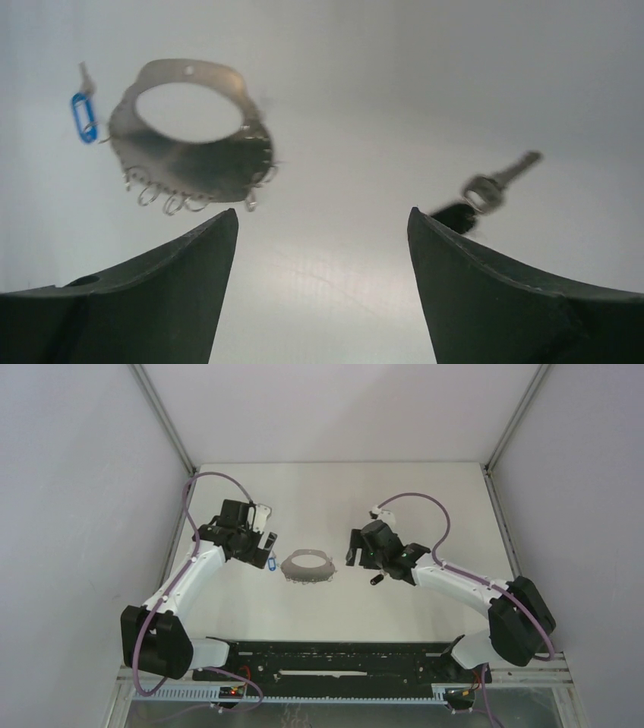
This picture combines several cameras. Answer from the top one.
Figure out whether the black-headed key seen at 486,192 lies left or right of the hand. right
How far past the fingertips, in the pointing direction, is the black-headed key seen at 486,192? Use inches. ~2.0 inches
